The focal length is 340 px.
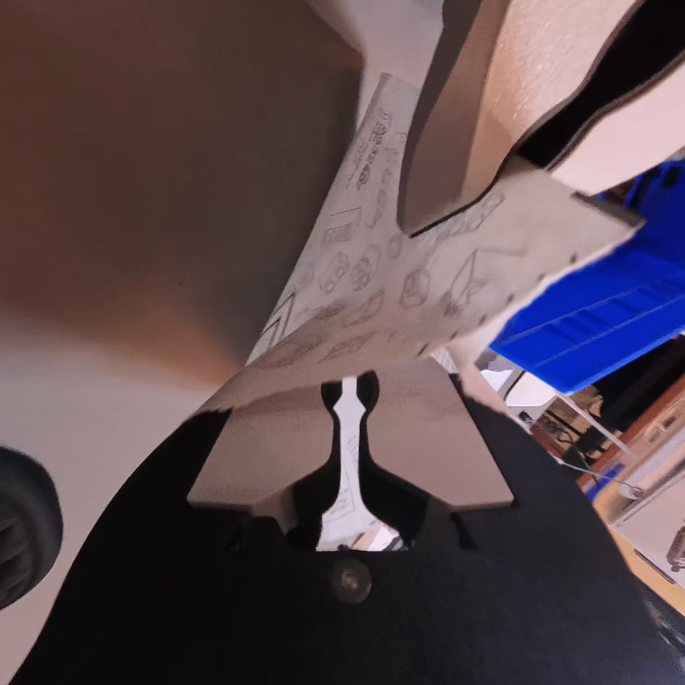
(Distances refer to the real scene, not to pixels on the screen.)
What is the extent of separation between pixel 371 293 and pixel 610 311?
0.27 meters

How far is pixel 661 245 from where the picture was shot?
354 millimetres

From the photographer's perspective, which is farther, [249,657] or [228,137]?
[228,137]

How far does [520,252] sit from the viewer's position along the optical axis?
68 millimetres

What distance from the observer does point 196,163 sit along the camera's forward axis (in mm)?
135

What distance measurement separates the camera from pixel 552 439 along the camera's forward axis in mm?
1516

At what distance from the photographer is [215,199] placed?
14.6cm

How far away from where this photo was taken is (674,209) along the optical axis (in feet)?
1.11

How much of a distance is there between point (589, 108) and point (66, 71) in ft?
0.47

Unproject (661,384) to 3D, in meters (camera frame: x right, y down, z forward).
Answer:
(1.268, 0.166, 1.315)

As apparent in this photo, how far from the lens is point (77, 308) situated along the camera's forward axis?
0.14 m

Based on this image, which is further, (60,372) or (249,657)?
(60,372)

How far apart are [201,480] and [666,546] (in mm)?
466

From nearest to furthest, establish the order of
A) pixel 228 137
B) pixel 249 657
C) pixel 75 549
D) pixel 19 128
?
pixel 249 657 → pixel 19 128 → pixel 228 137 → pixel 75 549

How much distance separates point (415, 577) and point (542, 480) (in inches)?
1.35

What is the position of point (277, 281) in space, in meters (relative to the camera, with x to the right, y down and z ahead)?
(-0.034, -0.033, 0.182)

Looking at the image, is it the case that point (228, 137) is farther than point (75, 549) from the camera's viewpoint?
No

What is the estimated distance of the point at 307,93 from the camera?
0.460 feet

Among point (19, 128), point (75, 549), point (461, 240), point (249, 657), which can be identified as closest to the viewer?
point (249, 657)

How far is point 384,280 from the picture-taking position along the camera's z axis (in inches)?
4.11

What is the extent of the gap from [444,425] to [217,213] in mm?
129

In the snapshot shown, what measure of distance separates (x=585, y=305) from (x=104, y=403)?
0.35 meters

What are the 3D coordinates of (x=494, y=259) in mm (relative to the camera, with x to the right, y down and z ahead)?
(33, -18, 72)
